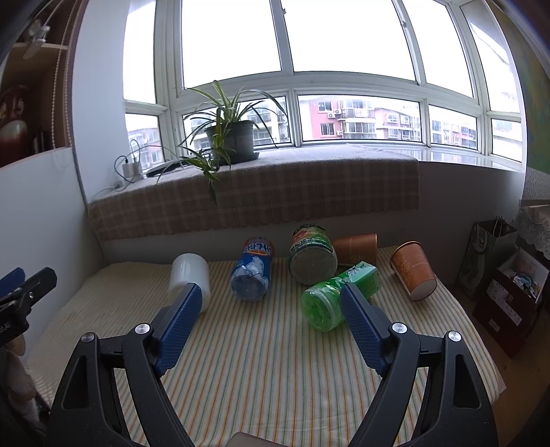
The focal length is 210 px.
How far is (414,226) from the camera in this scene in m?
0.453

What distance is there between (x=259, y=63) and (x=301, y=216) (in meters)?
1.008

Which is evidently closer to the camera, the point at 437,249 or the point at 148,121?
the point at 437,249

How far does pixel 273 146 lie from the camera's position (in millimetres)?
1110

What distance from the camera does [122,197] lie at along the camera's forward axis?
45.5cm

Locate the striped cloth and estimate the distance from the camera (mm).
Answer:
(261, 361), 230 mm

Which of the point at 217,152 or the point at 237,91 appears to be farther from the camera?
the point at 237,91

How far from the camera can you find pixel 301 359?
0.225 metres

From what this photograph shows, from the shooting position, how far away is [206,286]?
31.3 cm

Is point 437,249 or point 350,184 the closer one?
point 350,184

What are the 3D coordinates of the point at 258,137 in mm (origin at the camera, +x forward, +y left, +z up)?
(1102, 68, 510)

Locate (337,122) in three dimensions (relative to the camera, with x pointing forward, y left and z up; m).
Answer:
(1.068, -0.382, 0.607)

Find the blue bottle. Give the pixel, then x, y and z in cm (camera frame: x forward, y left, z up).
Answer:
(253, 273), at (31.2, 2.7, -6.8)

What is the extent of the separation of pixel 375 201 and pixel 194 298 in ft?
1.464

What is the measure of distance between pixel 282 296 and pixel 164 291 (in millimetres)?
236

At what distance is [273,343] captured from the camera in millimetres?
255

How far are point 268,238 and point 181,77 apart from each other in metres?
1.114

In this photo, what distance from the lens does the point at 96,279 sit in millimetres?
416

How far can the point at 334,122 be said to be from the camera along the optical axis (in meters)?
1.066
